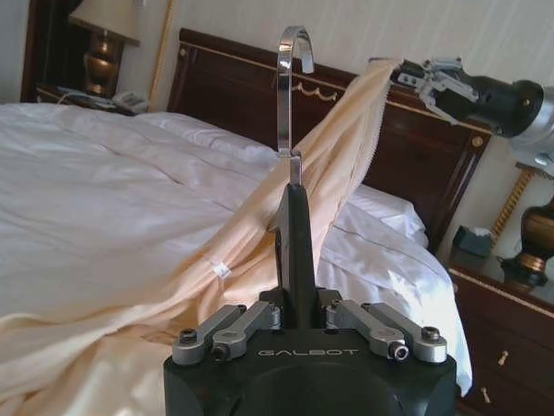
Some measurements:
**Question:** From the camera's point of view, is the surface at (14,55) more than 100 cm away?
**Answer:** Yes.

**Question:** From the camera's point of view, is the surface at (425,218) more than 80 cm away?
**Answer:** Yes.

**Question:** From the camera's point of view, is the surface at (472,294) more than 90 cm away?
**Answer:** Yes.

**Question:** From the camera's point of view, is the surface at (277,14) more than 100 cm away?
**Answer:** Yes.

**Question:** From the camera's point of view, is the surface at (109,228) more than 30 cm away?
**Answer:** Yes.

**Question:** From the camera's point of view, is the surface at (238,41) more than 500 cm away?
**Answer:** No.

